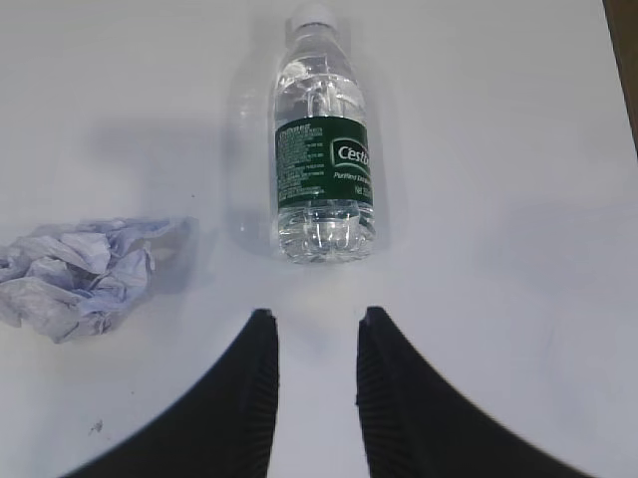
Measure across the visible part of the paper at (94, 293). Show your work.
True span ≈ 7.2 cm
Edges: (88, 223), (98, 334)
Span in pixels = sqrt((98 - 88)^2 + (334 - 223)^2) = 111 px
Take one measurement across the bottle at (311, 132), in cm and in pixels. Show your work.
True span ≈ 5.7 cm
Edges: (275, 134), (366, 131)
Span in pixels = sqrt((366 - 275)^2 + (134 - 131)^2) = 91 px
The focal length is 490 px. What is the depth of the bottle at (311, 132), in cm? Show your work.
Depth = focal length * true span / span in pixels = 490 * 5.7 / 91 = 30.7 cm
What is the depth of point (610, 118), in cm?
38.5
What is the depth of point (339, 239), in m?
0.29
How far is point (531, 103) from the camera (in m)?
0.38
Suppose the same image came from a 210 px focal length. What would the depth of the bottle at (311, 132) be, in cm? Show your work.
Depth = focal length * true span / span in pixels = 210 * 5.7 / 91 = 13.2 cm
